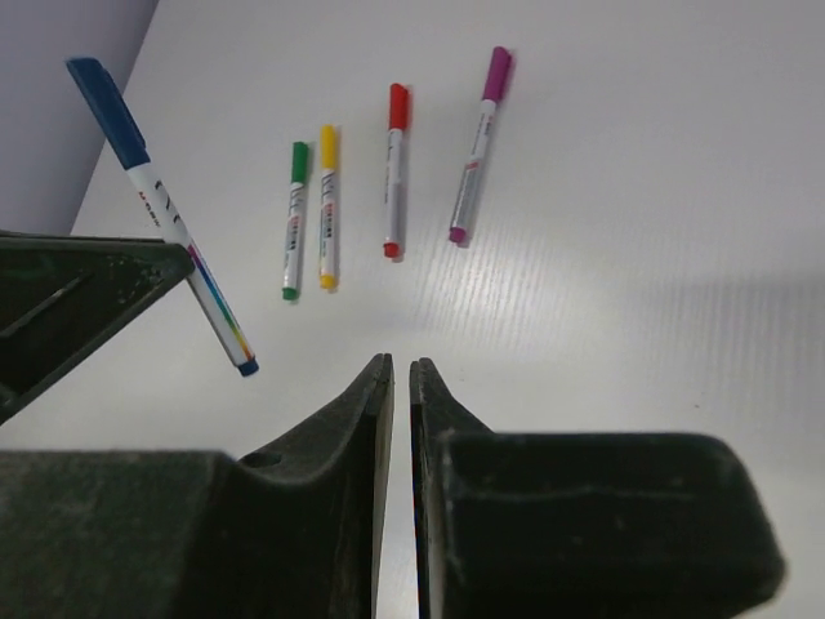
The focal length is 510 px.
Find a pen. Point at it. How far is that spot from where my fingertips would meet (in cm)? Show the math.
Where the fingertips would meet: pixel (411, 363), depth ≈ 14.9 cm
Pen: pixel (96, 84), depth ≈ 19.0 cm
Ahead = object depth - fingertip depth = 19.0 - 14.9 = 4.1 cm
Right of the fingertips ≈ -12.1 cm
Down from the fingertips ≈ -10.1 cm
Total distance = sqrt(ahead^2 + right^2 + down^2) = sqrt(4.1^2 + (-12.1)^2 + (-10.1)^2) = 16.3 cm
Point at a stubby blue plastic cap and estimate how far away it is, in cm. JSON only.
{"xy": [248, 368], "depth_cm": 23.2}
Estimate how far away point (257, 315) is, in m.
0.41
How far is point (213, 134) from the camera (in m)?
0.52
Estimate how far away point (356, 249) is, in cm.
37.2
